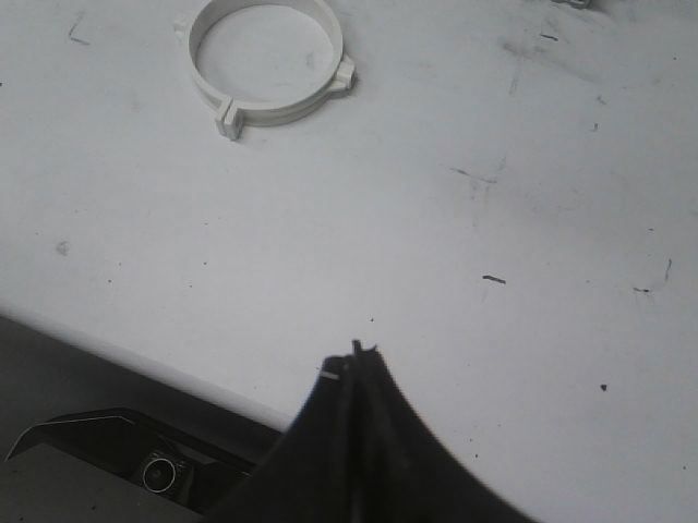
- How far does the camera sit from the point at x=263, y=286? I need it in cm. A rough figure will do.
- 36cm from the camera.
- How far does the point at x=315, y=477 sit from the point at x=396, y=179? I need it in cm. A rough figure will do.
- Around 33cm.
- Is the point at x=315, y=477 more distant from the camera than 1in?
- Yep
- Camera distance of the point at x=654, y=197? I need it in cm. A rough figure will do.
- The camera is 39cm from the point at x=654, y=197.
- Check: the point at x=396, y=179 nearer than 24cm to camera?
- Nope
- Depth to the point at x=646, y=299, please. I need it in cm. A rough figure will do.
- About 36cm from the camera.
